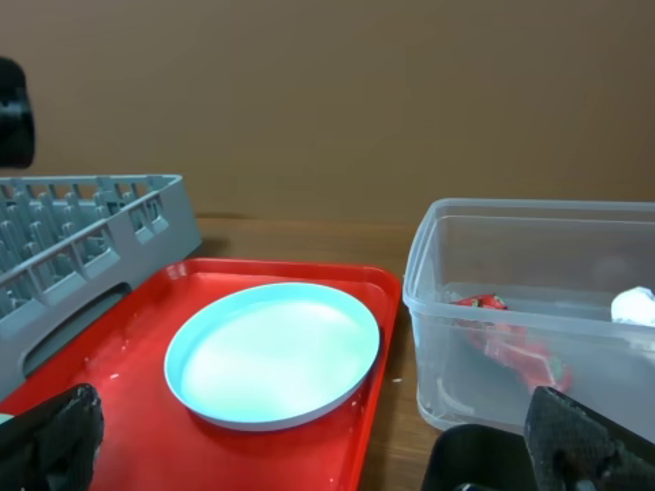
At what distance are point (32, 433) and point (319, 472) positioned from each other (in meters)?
0.25

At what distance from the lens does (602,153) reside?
51.2cm

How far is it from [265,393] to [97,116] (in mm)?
595

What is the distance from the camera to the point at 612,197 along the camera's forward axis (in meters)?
0.53

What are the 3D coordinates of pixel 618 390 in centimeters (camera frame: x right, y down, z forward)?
(16.5, 8.2, 25.4)

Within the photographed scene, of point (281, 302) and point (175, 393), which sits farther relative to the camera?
point (281, 302)

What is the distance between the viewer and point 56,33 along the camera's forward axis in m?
0.67

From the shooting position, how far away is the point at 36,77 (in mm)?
722

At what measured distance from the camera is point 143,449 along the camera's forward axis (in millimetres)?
313

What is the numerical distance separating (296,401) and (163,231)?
1.021 ft

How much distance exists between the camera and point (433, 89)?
0.54 m

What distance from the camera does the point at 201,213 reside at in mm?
737

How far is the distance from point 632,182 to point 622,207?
18.3 cm

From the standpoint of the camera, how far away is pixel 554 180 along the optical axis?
54.0 centimetres

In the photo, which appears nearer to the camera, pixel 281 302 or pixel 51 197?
pixel 281 302

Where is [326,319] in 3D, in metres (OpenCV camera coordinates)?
(-0.001, 0.072, 0.430)

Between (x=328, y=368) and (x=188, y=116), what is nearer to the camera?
(x=328, y=368)

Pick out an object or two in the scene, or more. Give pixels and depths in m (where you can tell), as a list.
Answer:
- plate (273, 351): 0.398 m
- clear tub (564, 273)
- rack (73, 253): 0.435 m
